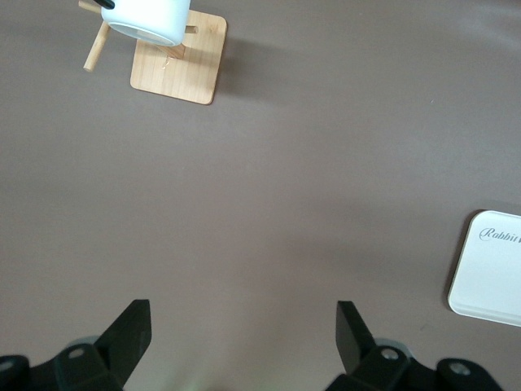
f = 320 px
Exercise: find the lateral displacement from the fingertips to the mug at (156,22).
0.101 metres to the left, roughly.
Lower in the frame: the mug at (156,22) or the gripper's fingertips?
The gripper's fingertips are lower in the frame.
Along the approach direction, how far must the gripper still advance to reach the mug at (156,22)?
0.182 metres from the fingertips.
